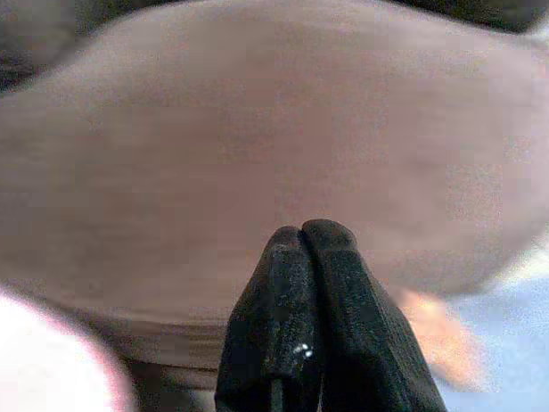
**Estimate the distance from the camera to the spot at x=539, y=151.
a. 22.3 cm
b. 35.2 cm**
b.

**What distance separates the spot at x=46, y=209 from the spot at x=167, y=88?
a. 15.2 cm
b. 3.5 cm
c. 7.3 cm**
a.

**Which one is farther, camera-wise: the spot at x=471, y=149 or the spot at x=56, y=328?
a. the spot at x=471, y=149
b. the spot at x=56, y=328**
a.

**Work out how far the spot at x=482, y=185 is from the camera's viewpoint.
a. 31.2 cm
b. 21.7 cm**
a.

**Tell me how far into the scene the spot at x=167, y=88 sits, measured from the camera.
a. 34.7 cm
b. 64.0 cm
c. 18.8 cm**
a.

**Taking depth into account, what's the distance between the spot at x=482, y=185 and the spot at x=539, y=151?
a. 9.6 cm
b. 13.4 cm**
a.

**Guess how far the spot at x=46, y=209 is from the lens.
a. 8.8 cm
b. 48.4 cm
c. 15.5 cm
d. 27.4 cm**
d.

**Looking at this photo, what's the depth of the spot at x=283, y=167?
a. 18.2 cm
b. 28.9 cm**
b.

